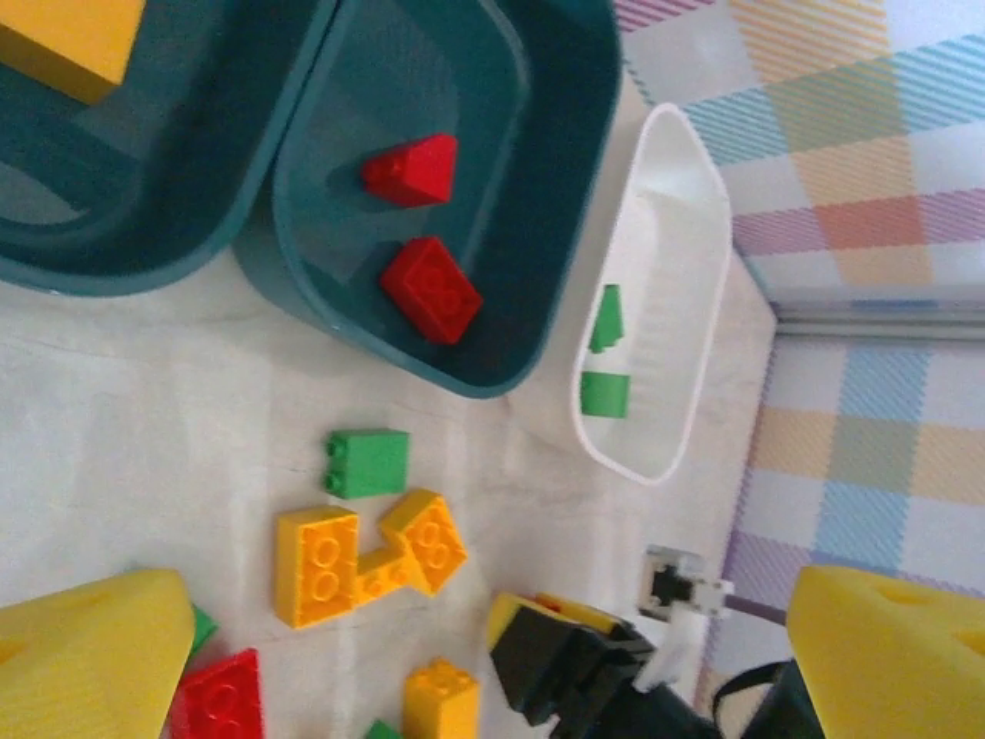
1. How close are the fingertips to the yellow brick near <62, 40>, distance-wise (inches)? Digits only.
8.0
